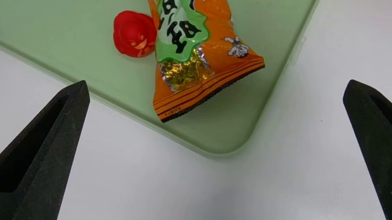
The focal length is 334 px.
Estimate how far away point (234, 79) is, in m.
0.269
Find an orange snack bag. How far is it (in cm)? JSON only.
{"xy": [184, 15], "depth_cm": 28.2}
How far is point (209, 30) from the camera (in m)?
0.279
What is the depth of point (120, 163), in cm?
32.9
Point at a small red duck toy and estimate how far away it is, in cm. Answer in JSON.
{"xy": [134, 34], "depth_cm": 31.5}
